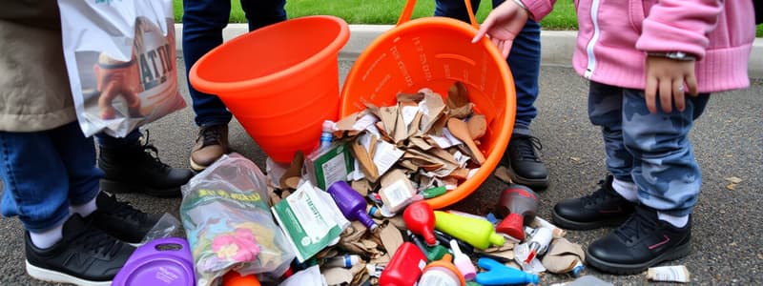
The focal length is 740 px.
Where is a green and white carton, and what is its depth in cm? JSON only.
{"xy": [309, 220], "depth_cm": 156.9}
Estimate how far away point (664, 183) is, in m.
1.49
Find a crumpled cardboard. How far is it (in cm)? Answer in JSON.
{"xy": [563, 255], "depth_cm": 156.6}
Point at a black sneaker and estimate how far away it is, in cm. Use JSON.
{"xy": [640, 244], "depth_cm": 154.3}
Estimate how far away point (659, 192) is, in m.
1.50
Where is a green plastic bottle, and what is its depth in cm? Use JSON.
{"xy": [468, 230], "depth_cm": 158.1}
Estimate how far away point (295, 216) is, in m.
1.58
